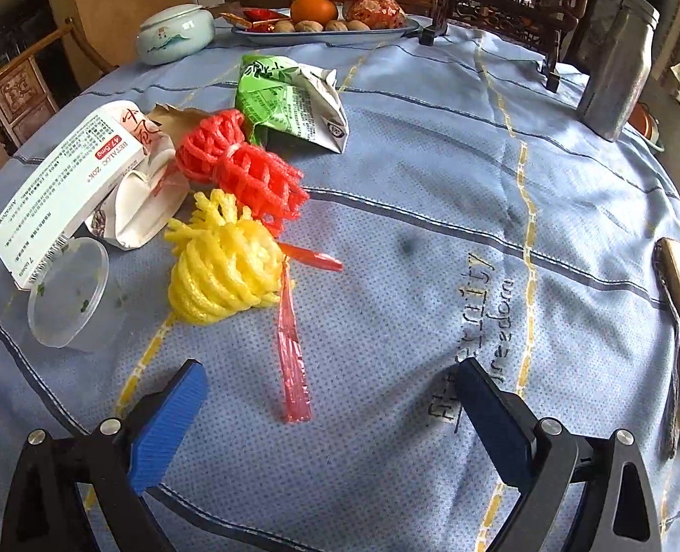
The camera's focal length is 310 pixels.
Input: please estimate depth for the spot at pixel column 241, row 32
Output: 0.332 metres
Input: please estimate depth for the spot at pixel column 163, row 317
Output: 0.122 metres
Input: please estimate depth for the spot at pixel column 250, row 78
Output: 0.136 metres
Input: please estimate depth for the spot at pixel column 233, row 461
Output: 0.093 metres
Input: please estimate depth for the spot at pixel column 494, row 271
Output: 0.138 metres
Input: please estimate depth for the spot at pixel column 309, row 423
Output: 0.102 metres
